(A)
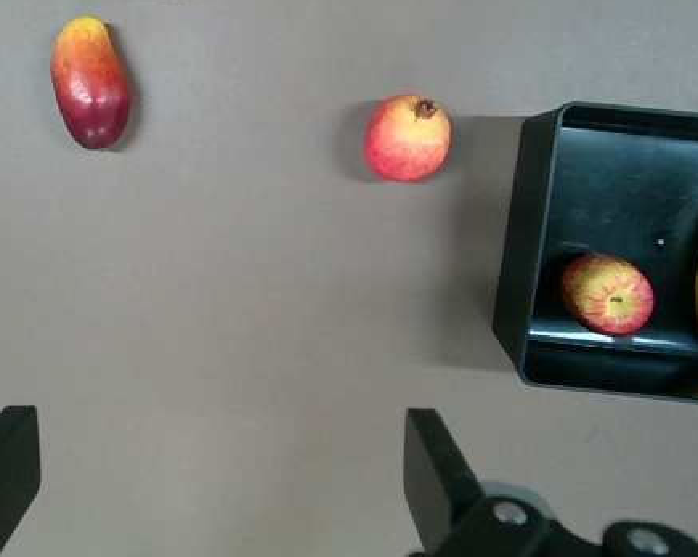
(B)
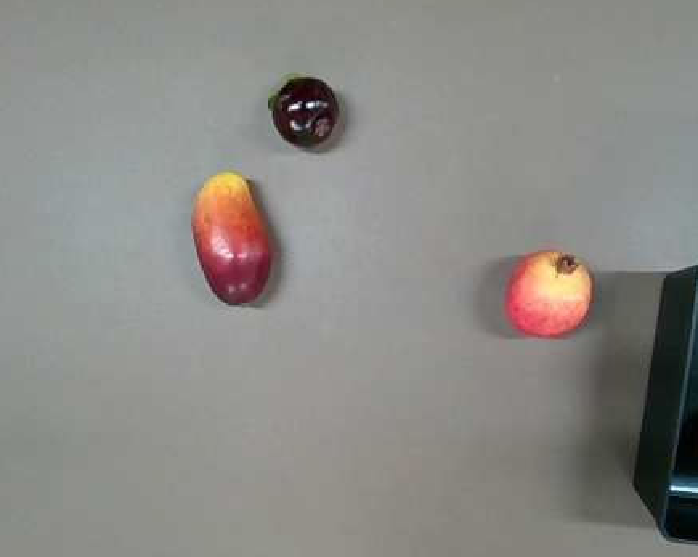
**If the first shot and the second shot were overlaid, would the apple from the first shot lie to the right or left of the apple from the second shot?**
left

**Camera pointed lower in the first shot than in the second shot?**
yes

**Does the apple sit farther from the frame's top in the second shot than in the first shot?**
yes

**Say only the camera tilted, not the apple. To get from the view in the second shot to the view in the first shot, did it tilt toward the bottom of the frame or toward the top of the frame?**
toward the bottom of the frame

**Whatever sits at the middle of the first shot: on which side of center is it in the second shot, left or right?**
right

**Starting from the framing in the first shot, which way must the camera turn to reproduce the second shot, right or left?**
left

